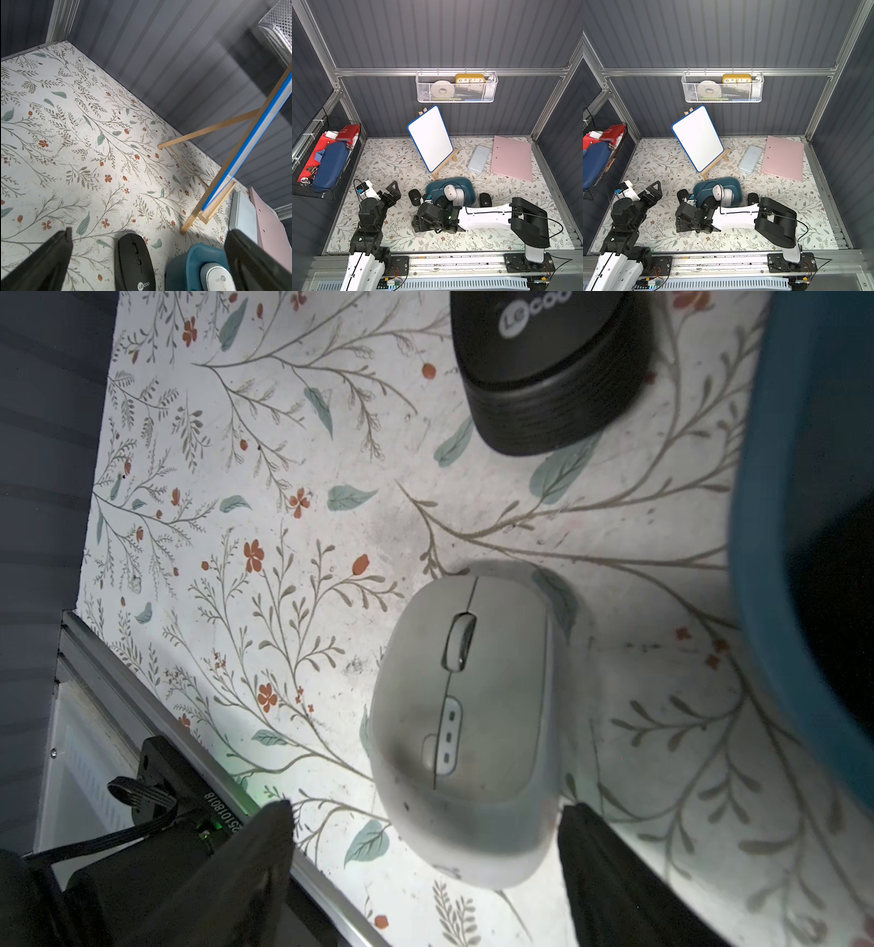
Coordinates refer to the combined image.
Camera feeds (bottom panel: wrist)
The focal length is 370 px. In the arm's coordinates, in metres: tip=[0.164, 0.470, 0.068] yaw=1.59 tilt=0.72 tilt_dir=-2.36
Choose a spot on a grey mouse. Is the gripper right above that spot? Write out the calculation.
Grey mouse: at (465, 717)
Going straight down, the gripper lands at: (451, 804)
Error right in the image ≈ 0.001 m
Error up in the image ≈ 0.023 m
Image right, in the arm's axes = (cos(yaw), sin(yaw)) = (cos(1.59), sin(1.59)) = (-0.019, 1.000)
Image up, in the arm's axes = (-sin(yaw), cos(yaw)) = (-1.000, -0.019)
Move = error right × image right + error up × image up = 0.001 × (-0.019, 1.000) + 0.023 × (-1.000, -0.019) = (-0.023, 0.001) m
Goal = tip + move = (0.164, 0.470) + (-0.023, 0.001) = (0.141, 0.471) m
Length of the move = √((-0.023)² + 0.001²) = 0.023 m
Lined up (within 0.02 m)? 0.023 ≥ 0.02, so no
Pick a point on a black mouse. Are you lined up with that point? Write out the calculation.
Black mouse: at (551, 376)
Going straight down, the gripper lands at: (451, 804)
Error right in the image ≈ 0.025 m
Error up in the image ≈ 0.115 m
Image right, in the arm's axes = (cos(yaw), sin(yaw)) = (cos(1.59), sin(1.59)) = (-0.019, 1.000)
Image up, in the arm's axes = (-sin(yaw), cos(yaw)) = (-1.000, -0.019)
Move = error right × image right + error up × image up = 0.025 × (-0.019, 1.000) + 0.115 × (-1.000, -0.019) = (-0.115, 0.023) m
Goal = tip + move = (0.164, 0.470) + (-0.115, 0.023) = (0.049, 0.493) m
Length of the move = √((-0.115)² + 0.023²) = 0.117 m
Lined up (within 0.02 m)? 0.117 ≥ 0.02, so no
